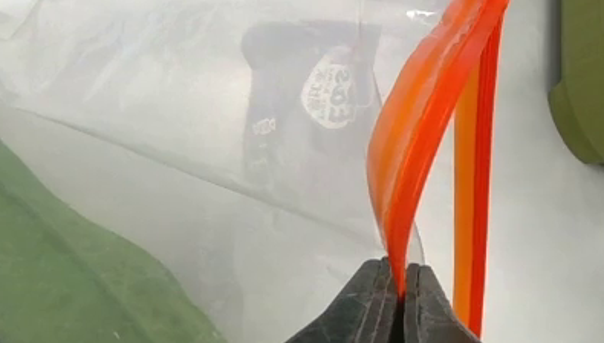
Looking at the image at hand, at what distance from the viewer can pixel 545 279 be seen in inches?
17.34

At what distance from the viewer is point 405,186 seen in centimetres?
13.4

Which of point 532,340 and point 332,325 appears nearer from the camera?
point 332,325

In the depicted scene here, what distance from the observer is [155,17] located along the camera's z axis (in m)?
0.343

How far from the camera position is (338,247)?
0.356 metres

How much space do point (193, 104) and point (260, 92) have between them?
0.038m

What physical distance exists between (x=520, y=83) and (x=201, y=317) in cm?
29.0

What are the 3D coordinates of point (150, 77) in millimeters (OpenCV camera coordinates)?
(-69, -44, 335)

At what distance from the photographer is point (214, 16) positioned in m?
0.358

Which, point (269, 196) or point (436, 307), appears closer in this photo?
point (436, 307)

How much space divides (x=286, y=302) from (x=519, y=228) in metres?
0.186

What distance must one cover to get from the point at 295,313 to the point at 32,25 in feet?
0.584

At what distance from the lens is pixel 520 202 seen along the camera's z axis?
0.446m

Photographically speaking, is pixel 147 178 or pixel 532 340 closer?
pixel 147 178

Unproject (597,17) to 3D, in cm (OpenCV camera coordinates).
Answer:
(21.1, -11.1, 45.0)

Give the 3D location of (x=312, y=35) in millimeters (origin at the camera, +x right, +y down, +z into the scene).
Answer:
(8, -77, 386)

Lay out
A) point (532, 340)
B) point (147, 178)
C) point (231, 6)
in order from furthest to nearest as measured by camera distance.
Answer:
point (532, 340), point (231, 6), point (147, 178)

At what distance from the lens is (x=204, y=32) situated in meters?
0.354

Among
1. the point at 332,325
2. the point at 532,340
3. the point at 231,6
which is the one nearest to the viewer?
the point at 332,325

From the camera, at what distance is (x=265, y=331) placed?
1.102ft

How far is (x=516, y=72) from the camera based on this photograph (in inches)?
18.70

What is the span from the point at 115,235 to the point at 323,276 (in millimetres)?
104

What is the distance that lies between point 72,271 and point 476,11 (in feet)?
0.709
